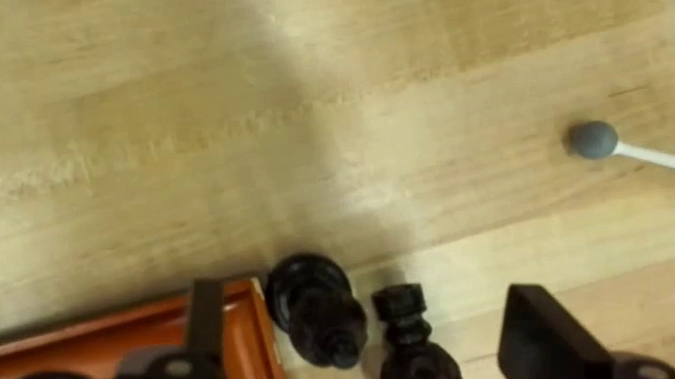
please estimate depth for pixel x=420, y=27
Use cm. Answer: Roughly 23.6 cm.
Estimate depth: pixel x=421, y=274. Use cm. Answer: Roughly 24.1 cm.
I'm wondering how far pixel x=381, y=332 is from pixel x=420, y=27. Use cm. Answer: About 9.9 cm.
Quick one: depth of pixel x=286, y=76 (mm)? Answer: Around 230 mm.
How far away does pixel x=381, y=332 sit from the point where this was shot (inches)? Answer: That's 9.4 in.
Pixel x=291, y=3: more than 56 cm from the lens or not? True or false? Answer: false
